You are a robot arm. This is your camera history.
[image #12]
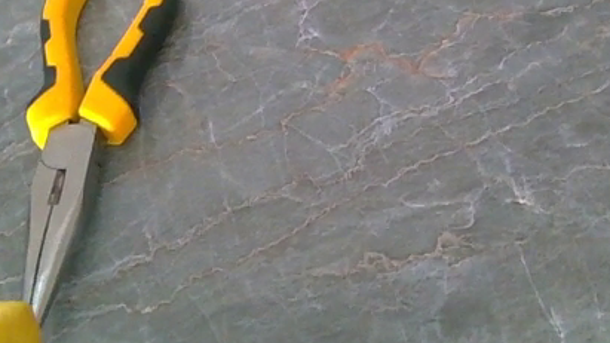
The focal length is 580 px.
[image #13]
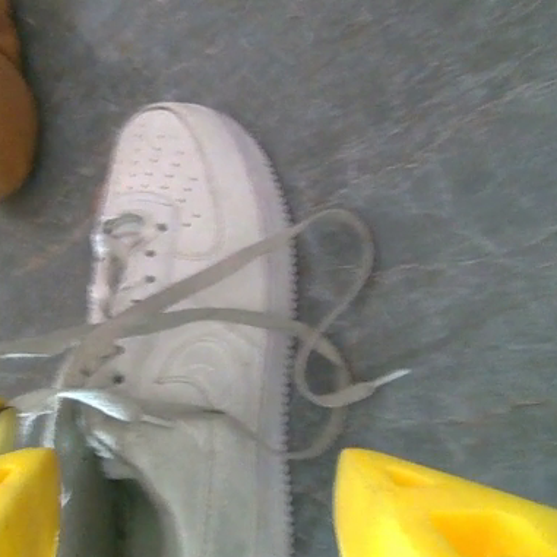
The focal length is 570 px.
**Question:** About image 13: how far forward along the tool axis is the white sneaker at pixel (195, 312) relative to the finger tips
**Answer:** 16 cm

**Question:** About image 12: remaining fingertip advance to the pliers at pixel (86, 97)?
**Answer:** 11 cm

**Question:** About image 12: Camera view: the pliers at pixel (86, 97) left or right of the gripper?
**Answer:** left

